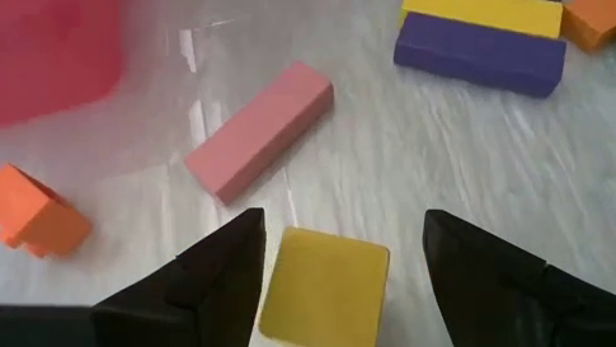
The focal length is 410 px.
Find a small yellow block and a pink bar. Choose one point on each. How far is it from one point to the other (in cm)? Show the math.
Small yellow block: at (321, 313), depth ≈ 10.1 cm
Pink bar: at (229, 162), depth ≈ 18.1 cm
Offset in the image plane ≈ 5.1 cm
Depth offset = 18.1 - 10.1 = 8.0 cm
Straight-line distance = √(offset in the image plane² + depth offset²) = √(5.1² + 8.0²) = 9.5 cm
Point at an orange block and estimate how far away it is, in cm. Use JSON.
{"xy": [40, 223], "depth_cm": 16.5}
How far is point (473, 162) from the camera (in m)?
0.186
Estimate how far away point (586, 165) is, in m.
0.179
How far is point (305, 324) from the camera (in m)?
0.099
